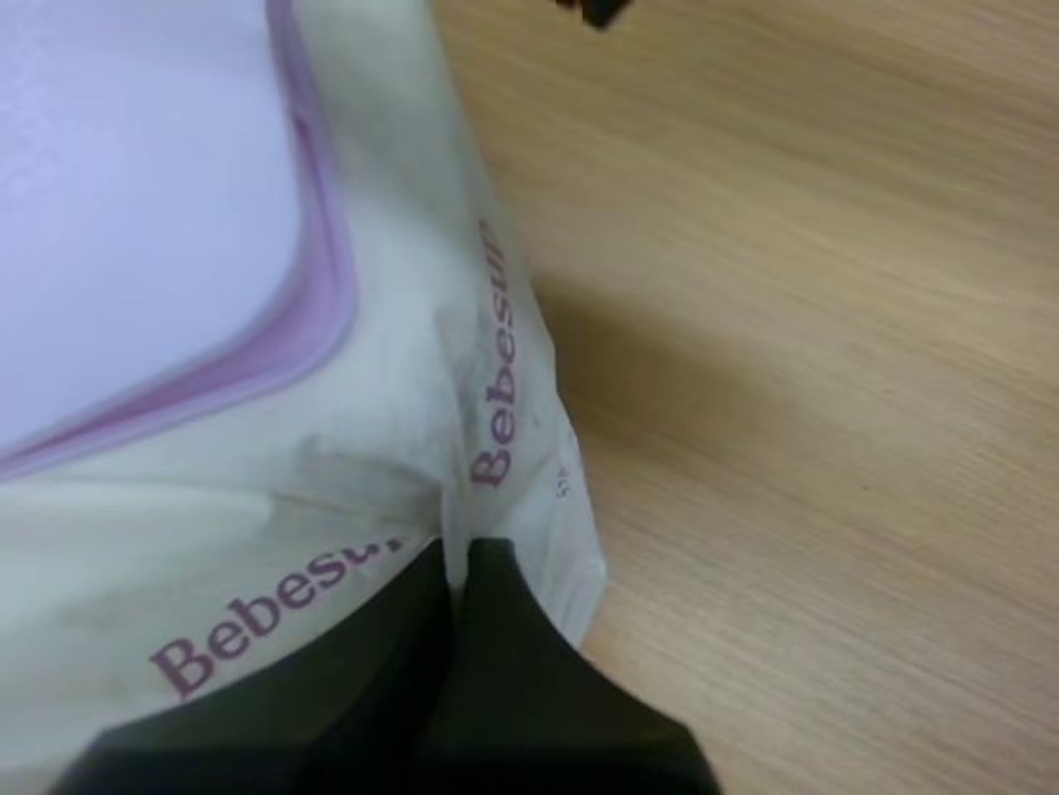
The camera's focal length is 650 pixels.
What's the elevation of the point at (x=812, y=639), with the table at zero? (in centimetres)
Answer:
0.0
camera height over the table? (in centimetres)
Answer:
16.3
